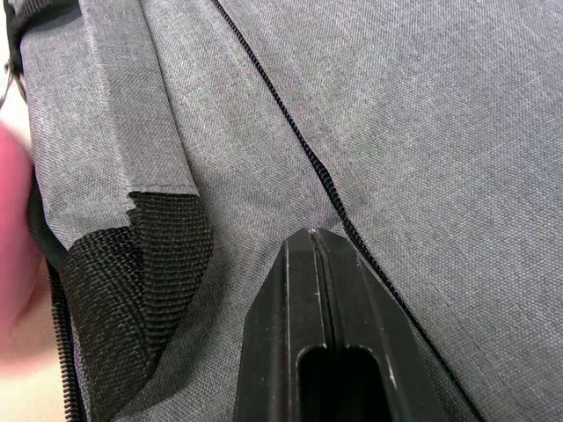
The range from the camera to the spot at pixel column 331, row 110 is 10.8 centimeters.
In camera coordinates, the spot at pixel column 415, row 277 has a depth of 8.7 centimeters.
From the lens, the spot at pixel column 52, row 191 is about 10.2 centimeters away.
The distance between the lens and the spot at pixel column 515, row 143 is 9.4 centimeters.
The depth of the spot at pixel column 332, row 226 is 9.8 centimeters.
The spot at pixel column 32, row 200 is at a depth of 10.5 centimeters.
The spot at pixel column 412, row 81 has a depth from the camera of 10.5 centimeters.
